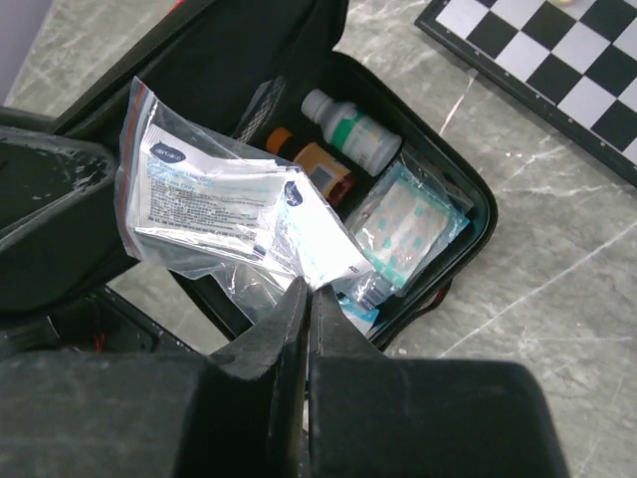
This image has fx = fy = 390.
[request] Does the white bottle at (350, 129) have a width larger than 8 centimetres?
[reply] No.
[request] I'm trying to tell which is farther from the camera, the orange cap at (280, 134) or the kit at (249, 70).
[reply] The orange cap.
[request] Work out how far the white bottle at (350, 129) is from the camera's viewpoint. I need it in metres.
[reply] ~0.369 metres.
